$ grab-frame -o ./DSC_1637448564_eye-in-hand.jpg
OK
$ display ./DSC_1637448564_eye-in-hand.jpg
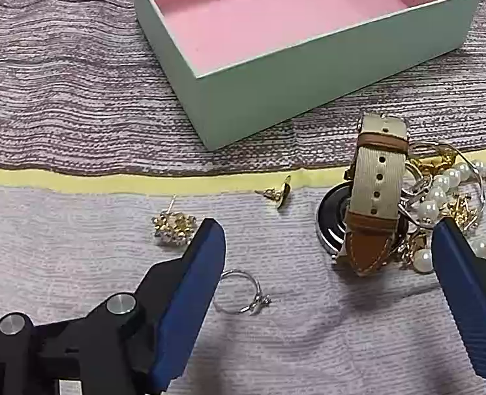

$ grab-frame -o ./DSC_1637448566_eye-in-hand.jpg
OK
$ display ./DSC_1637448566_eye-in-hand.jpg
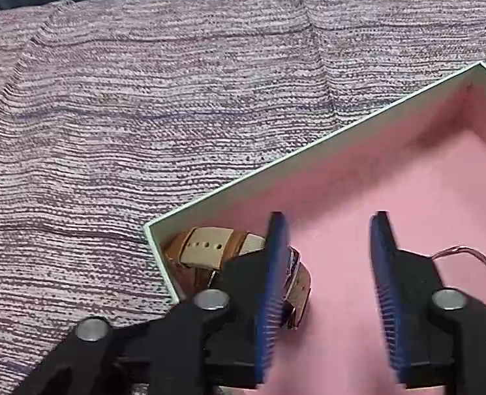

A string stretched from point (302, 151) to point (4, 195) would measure 178 millimeters.
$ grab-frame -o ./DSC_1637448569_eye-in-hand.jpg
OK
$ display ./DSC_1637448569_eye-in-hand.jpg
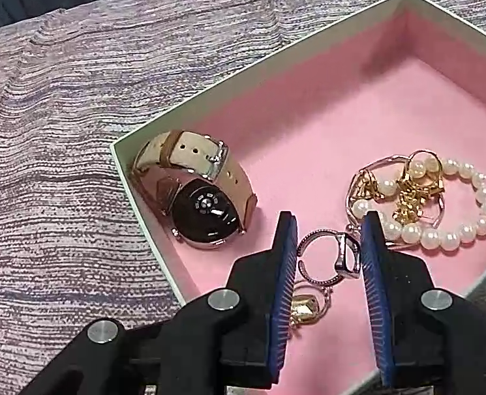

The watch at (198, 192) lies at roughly 209 millimeters from the camera.
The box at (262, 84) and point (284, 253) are 126 millimeters apart.
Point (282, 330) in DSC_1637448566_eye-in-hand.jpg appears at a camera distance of 178 millimeters.
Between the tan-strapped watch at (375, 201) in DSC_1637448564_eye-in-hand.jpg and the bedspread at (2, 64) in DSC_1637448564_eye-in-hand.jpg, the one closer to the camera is the tan-strapped watch.
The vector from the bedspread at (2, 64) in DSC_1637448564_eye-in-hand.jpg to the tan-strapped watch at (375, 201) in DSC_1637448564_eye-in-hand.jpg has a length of 250 millimeters.
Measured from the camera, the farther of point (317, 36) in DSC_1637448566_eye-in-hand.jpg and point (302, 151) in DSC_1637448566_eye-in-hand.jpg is point (317, 36) in DSC_1637448566_eye-in-hand.jpg.
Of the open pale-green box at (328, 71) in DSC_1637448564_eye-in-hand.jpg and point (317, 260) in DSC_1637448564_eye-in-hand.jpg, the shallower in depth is point (317, 260) in DSC_1637448564_eye-in-hand.jpg.
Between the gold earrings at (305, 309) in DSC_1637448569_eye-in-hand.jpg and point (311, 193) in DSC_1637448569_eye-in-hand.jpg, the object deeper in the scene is point (311, 193) in DSC_1637448569_eye-in-hand.jpg.
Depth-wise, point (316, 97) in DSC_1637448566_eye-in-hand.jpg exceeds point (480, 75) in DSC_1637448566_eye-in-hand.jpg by 57 millimeters.
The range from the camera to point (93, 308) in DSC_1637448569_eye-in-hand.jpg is 187 millimeters.
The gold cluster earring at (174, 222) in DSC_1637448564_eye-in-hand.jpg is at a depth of 168 millimeters.
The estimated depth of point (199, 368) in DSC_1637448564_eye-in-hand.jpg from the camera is 135 millimeters.
